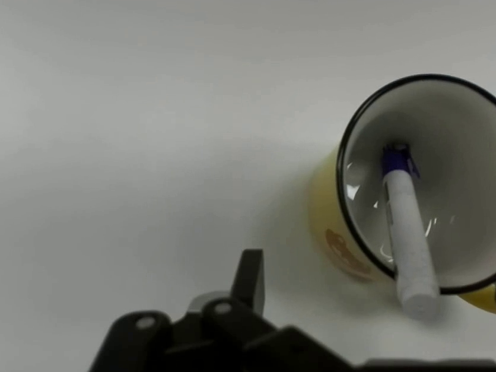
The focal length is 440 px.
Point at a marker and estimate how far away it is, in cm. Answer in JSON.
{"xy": [409, 231], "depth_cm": 17.5}
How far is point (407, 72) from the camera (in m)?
0.28
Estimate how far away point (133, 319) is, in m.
0.11
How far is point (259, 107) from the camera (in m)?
0.26
